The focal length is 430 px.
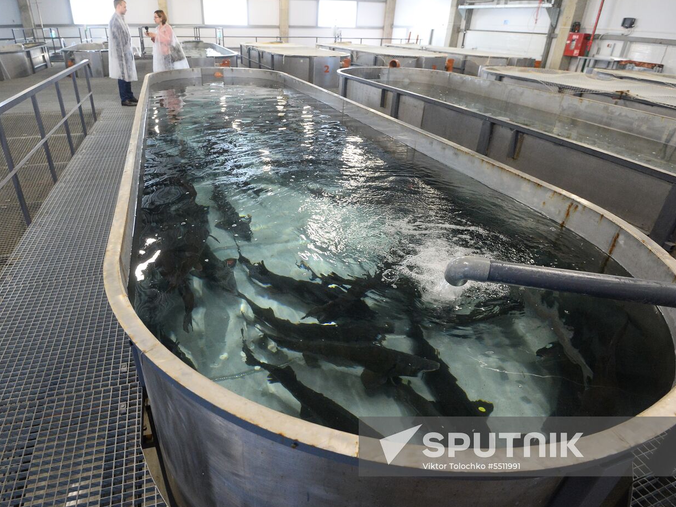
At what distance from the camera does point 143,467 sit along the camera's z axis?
1516 millimetres

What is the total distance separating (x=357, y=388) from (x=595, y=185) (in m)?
3.11

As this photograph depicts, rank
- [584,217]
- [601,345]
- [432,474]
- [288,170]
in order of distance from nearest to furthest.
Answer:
[432,474] < [601,345] < [584,217] < [288,170]

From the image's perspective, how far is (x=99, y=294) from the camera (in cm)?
232

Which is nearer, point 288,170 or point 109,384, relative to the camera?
point 109,384

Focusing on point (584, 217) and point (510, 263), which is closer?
point (510, 263)

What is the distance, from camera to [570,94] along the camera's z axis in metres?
6.91

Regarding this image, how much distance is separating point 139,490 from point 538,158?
4324 millimetres

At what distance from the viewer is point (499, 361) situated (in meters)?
2.12

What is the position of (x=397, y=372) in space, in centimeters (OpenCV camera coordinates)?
(27, 55, 196)

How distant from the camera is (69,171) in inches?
156

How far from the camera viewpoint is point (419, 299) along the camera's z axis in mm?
2494

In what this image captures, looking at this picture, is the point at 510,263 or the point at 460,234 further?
the point at 460,234

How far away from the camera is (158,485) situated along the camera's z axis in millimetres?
1833

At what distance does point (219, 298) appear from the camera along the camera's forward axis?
2450mm

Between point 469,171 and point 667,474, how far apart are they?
2573 millimetres

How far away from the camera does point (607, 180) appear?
3.66 meters

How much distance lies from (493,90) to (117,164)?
6.40 meters

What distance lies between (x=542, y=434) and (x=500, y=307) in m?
0.93

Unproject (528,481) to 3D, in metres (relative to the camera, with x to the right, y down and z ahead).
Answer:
(0.49, 0.59, 1.10)

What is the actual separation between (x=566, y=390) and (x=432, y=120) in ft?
14.9

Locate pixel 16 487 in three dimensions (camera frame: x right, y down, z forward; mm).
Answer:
(-1079, 788, 1406)

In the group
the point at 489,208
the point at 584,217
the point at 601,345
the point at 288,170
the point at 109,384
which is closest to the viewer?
the point at 109,384
